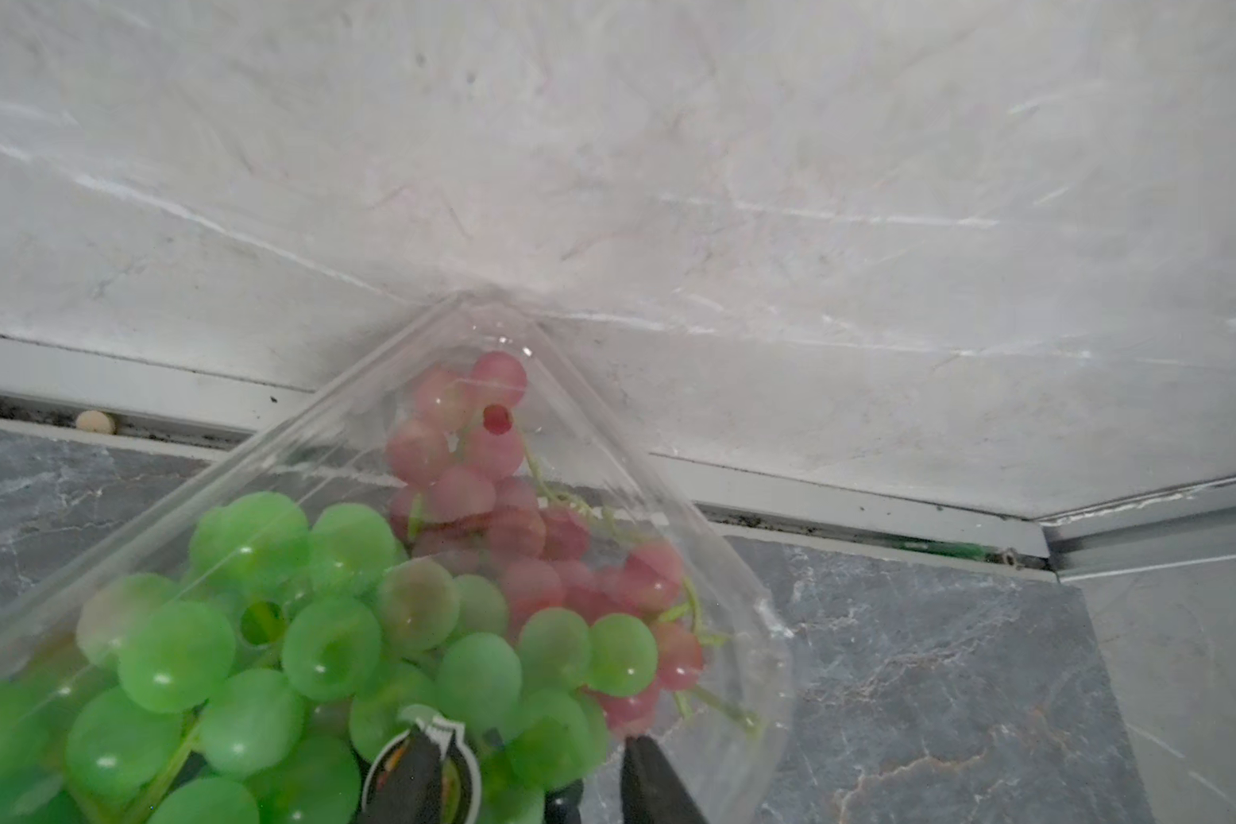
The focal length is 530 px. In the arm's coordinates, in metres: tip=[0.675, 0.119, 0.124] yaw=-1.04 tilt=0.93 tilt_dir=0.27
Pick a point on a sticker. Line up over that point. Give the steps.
Sticker: at (459, 763)
Going straight down, the gripper lands at: (444, 734)
Gap right in the image ≈ -0.017 m (measured in the arm's xy plane; from this camera angle, the point appears right of the landing spot)
Gap up in the image ≈ 0.001 m
Image right, in the arm's axes = (cos(yaw), sin(yaw)) = (cos(-1.04), sin(-1.04)) = (0.506, -0.862)
Image up, in the arm's axes = (-sin(yaw), cos(yaw)) = (0.862, 0.506)
Move = gap right × image right + gap up × image up = -0.017 × (0.506, -0.862) + 0.001 × (0.862, 0.506) = (-0.008, 0.015) m
Goal = tip + move = (0.675, 0.119) + (-0.008, 0.015) = (0.667, 0.134) m
Length of the move = √((-0.008)² + 0.015²) = 0.017 m
Already lined up (within 0.02 m)? 0.017 < 0.02, so yes
